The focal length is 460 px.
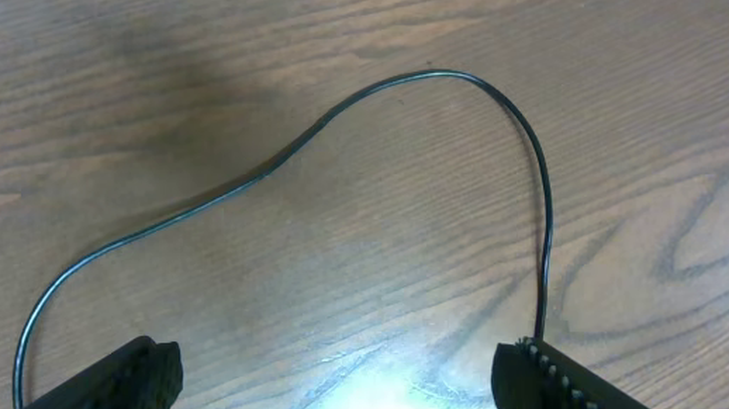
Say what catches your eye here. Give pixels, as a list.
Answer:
- cable (448, 73)

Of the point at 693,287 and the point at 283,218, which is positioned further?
the point at 693,287

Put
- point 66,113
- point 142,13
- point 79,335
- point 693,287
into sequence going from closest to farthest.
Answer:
point 79,335 → point 66,113 → point 142,13 → point 693,287

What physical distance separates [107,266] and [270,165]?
0.121 m

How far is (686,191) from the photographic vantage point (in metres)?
0.354

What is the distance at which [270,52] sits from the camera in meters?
0.321

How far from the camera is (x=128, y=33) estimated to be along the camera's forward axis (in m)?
0.306

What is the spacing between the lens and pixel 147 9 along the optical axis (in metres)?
0.312

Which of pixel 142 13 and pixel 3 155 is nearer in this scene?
pixel 3 155

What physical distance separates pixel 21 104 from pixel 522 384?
0.337m

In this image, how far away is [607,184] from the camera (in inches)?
13.56

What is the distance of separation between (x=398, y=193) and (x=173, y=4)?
0.208m

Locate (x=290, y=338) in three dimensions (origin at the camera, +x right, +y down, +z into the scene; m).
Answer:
(-0.047, 0.085, 0.289)

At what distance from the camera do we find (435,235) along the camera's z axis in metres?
0.317

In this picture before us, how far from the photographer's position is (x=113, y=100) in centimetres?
29.7

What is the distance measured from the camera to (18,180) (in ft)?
0.911

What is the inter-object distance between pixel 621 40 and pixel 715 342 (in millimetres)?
235

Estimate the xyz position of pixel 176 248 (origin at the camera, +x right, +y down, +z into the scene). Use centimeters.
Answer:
(-12.1, 2.8, 28.7)
